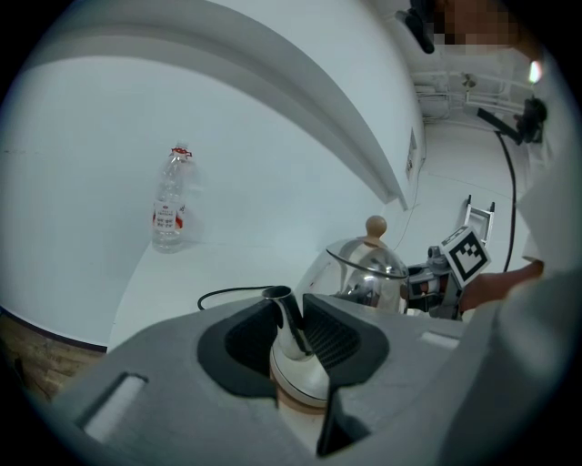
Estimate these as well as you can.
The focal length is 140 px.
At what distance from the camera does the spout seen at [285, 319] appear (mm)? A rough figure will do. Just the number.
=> 94
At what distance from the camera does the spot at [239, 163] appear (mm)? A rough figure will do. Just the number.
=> 442
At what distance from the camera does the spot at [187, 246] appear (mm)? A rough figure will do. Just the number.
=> 416
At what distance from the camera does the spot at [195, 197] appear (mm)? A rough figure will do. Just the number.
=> 400
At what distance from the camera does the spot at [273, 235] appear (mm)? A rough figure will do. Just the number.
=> 639
